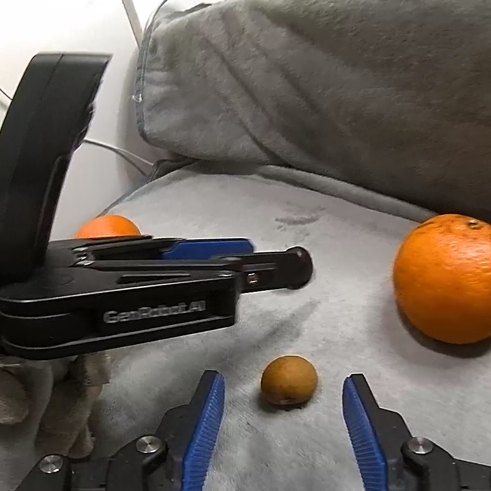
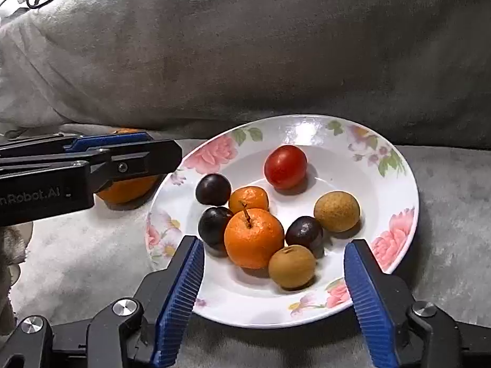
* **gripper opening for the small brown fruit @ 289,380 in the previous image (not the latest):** 1.1 inches.
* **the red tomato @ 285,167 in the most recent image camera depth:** 9.2 inches.
